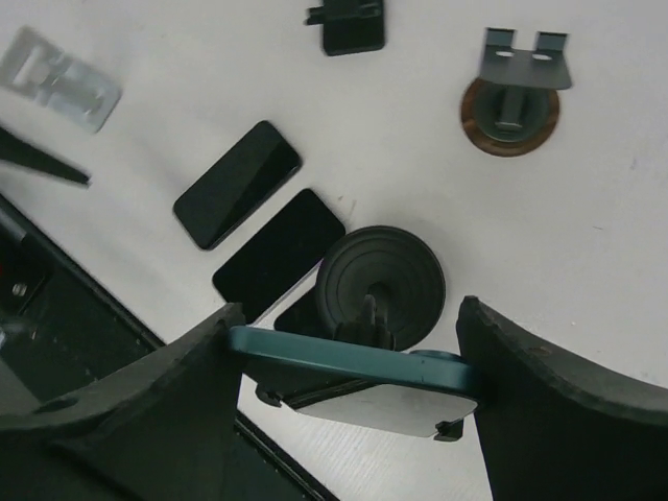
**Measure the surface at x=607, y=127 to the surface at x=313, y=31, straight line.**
12.6 inches

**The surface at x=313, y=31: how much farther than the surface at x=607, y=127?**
3.7 inches

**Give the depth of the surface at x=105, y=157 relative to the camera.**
21.5 inches

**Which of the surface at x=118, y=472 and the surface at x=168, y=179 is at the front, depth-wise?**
The surface at x=118, y=472

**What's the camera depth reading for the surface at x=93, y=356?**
20.1 inches

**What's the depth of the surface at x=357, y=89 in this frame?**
18.8 inches

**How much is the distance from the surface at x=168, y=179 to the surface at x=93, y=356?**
8.4 inches

